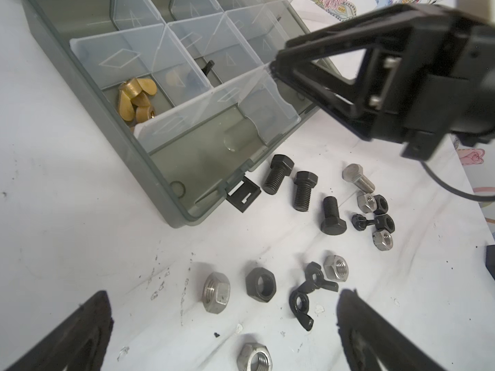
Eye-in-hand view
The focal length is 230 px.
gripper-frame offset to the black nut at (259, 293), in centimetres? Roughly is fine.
right: 3, down: 8 and forward: 7
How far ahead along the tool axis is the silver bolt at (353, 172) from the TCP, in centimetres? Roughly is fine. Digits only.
22
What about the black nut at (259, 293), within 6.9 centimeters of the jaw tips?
No.
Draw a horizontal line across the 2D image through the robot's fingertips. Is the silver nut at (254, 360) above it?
No.
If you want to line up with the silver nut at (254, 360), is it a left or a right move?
right
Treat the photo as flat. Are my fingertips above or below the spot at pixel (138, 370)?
Above.
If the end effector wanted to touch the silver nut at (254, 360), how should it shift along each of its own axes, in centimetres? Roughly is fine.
right: 2, down: 12 and forward: 4
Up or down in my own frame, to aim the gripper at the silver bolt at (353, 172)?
down
